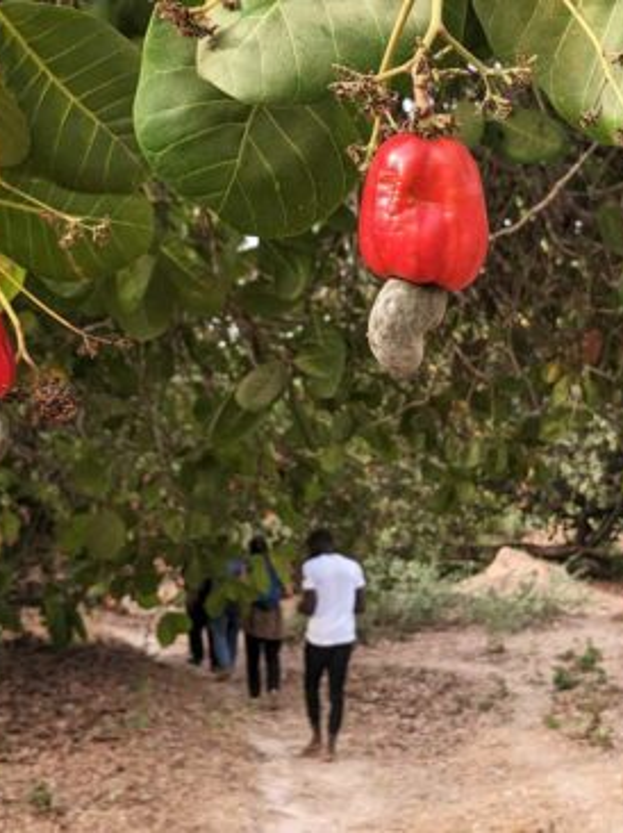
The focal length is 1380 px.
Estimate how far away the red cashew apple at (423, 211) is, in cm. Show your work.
Opposite edges: (421, 134), (421, 286)
True size ≈ 7.4 cm
Apparent size = 286 - 134 = 152 px
Depth = focal length * true size / apparent size = 1380 * 7.4 / 152 = 67.2 cm
